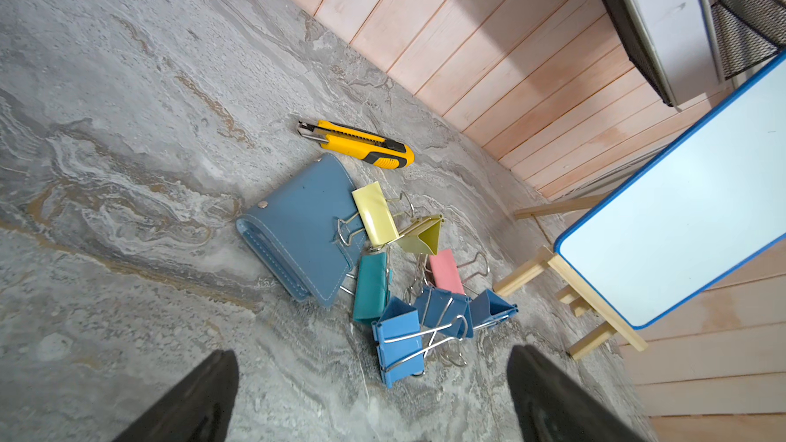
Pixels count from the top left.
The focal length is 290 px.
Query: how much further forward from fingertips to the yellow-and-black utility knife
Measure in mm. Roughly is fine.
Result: roughly 221 millimetres
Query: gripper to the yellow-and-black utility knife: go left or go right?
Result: left
